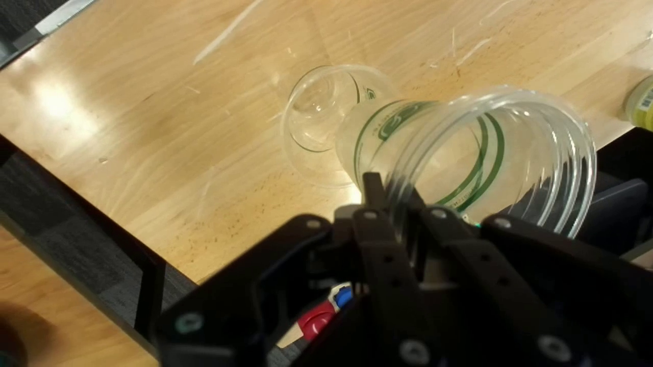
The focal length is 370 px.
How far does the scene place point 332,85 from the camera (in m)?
0.363

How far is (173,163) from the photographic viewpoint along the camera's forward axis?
359 mm

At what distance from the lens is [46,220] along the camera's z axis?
1269 mm

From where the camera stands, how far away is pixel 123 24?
0.957ft

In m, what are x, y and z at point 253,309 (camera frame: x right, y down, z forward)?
(-0.018, 0.030, 0.087)

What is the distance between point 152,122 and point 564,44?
43.7 cm

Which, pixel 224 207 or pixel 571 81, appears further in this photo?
pixel 571 81

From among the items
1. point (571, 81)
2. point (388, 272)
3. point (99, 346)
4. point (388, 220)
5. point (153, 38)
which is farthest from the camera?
point (99, 346)

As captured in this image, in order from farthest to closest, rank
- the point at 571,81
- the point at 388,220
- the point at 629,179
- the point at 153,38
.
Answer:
1. the point at 629,179
2. the point at 571,81
3. the point at 153,38
4. the point at 388,220

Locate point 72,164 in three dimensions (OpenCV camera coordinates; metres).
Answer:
(-0.231, -0.014, 0.334)

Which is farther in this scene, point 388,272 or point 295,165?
point 295,165

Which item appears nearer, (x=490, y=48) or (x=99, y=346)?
(x=490, y=48)

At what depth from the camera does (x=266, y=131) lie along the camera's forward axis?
1.208ft

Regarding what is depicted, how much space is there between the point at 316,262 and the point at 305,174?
0.288 meters

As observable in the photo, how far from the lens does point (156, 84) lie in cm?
32.0

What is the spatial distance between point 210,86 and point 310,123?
0.100 meters

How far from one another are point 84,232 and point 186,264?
1150 mm

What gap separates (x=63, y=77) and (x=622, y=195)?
1617 mm

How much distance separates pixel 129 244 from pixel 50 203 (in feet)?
1.771

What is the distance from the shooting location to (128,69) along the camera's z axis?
309 mm

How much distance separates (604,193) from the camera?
130.3 cm

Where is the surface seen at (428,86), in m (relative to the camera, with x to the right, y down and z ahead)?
(0.104, -0.098, 0.392)

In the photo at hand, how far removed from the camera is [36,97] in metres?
0.301
